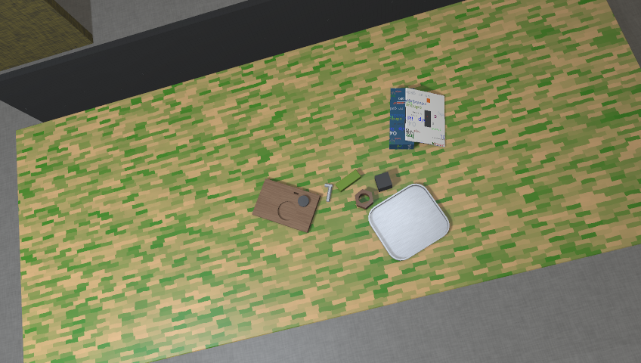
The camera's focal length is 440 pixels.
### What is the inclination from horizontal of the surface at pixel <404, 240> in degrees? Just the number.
0

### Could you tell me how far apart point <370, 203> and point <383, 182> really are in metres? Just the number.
0.054

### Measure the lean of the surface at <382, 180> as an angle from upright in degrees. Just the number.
90

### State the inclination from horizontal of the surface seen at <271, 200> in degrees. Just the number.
0

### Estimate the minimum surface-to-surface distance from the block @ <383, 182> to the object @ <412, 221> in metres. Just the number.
0.017

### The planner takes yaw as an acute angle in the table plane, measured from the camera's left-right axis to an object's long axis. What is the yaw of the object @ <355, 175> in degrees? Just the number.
35

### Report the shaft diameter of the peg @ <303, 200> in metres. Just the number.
0.026

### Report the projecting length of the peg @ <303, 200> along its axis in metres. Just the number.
0.007

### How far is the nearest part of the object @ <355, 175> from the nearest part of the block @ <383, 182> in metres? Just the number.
0.031

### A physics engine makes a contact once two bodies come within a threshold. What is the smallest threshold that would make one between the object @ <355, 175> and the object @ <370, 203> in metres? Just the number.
0.027

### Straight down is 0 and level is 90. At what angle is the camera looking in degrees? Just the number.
17

